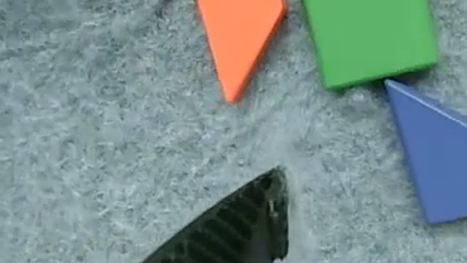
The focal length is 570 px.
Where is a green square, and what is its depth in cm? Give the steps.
Location: (367, 12)
Edge pixels: (312, 32), (428, 4)
Apparent size = sqrt((428 - 312)^2 + (32 - 4)^2) = 119 px
Actual size: about 3.5 cm
Depth = focal length * actual size / apparent size = 570 * 3.5 / 119 = 16.8 cm
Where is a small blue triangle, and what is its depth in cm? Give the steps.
Location: (466, 170)
Edge pixels: (420, 204), (465, 116)
Apparent size = sqrt((465 - 420)^2 + (204 - 116)^2) = 99 px
Actual size: about 3.0 cm
Depth = focal length * actual size / apparent size = 570 * 3.0 / 99 = 17.3 cm
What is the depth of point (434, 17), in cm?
17.4
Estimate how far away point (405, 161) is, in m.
0.18
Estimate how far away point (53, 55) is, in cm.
19.1
